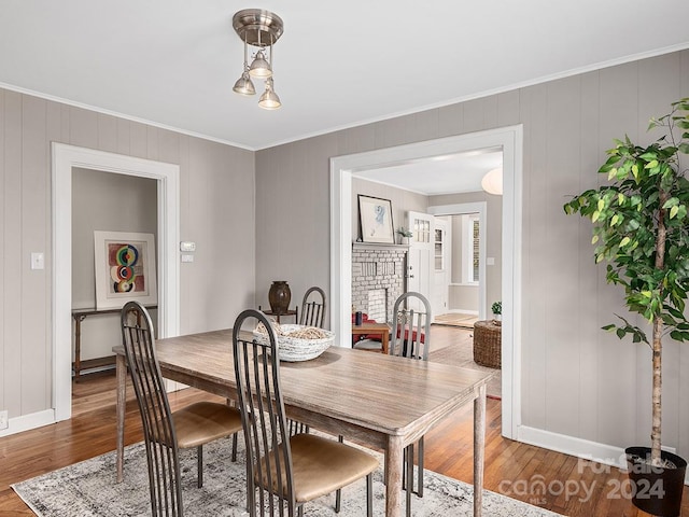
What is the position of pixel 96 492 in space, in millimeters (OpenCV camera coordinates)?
(-1330, 1255, 2420)

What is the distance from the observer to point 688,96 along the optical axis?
8.27 feet

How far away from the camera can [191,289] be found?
173 inches

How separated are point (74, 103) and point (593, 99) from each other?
146 inches

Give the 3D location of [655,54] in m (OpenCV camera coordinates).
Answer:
(1.80, -1.18, 2.61)

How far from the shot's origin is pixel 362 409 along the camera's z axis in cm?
161

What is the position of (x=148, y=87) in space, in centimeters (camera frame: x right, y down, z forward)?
(-139, -121, 319)

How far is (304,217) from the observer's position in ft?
14.7

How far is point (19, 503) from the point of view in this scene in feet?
7.61

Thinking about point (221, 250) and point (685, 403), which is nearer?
point (685, 403)

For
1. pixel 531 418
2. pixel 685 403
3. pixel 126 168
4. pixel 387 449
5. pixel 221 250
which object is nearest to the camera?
pixel 387 449

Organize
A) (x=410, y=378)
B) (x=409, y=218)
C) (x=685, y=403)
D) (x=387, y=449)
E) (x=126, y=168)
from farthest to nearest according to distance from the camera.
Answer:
(x=409, y=218) > (x=126, y=168) > (x=685, y=403) > (x=410, y=378) > (x=387, y=449)

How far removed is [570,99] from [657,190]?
3.10 ft

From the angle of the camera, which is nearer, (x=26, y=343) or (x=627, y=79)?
(x=627, y=79)

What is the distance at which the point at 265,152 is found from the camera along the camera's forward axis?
4836 millimetres

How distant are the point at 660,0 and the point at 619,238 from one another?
3.66 ft

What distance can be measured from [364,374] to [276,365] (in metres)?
0.66

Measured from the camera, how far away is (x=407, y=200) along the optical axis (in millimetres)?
7852

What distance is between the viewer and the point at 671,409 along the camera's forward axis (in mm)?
2590

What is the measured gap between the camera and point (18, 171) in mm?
3252

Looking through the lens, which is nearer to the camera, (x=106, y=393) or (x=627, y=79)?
(x=627, y=79)

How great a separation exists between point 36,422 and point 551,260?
3.86 metres

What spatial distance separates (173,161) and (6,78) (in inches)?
55.2
